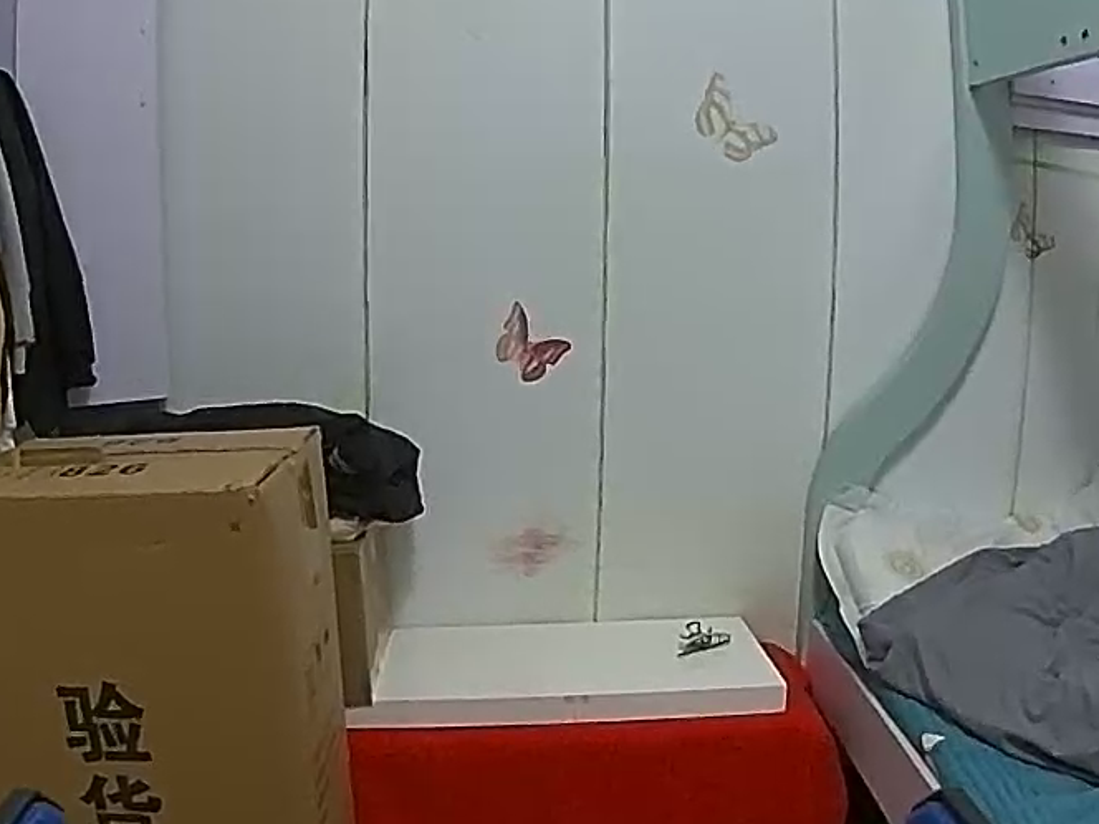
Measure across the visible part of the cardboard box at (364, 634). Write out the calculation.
Actual size ≈ 27.5 cm
Opposite edges: (364, 523), (364, 707)
Size in the image = 707 − 523 = 184 px
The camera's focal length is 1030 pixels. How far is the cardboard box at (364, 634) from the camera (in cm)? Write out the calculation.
Depth = focal length × actual size / size in the image = 1030 × 27.5 / 184 = 153.9 cm
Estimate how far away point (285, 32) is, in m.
1.561
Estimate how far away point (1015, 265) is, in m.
1.631
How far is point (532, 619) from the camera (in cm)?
182.3
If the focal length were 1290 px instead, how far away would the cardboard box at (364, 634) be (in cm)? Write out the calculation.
Depth = focal length × actual size / size in the image = 1290 × 27.5 / 184 = 192.8 cm
